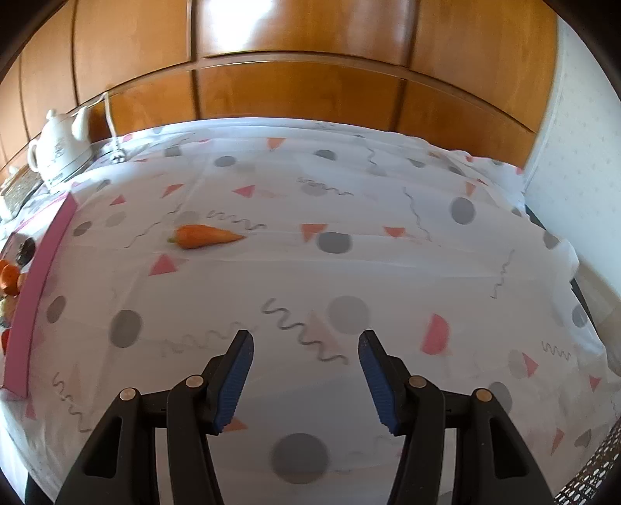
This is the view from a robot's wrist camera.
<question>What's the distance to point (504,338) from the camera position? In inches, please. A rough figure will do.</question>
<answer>~6 inches</answer>
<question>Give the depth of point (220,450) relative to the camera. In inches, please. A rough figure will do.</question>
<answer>~4 inches</answer>
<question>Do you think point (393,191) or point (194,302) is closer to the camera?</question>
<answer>Point (194,302)</answer>
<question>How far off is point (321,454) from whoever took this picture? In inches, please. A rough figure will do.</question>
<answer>~4 inches</answer>
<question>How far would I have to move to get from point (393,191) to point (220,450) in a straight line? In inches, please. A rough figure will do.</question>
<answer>~11 inches</answer>
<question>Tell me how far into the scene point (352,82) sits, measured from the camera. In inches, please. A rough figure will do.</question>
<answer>~13 inches</answer>
